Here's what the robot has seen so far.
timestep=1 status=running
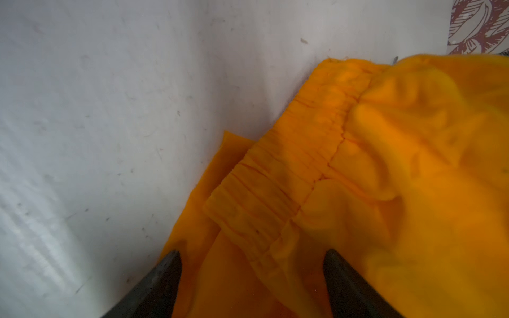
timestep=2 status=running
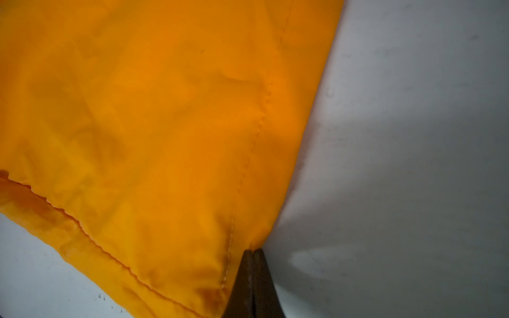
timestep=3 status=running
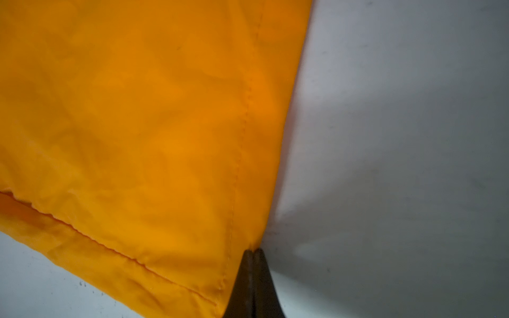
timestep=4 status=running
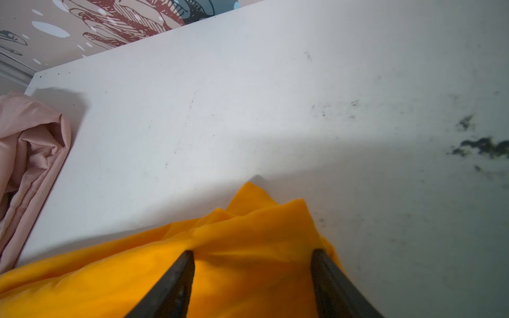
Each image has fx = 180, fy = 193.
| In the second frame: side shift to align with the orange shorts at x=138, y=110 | 3 inches to the left. |
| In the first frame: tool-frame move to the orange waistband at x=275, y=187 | 1 inch to the right, 1 inch up, 1 inch forward. |
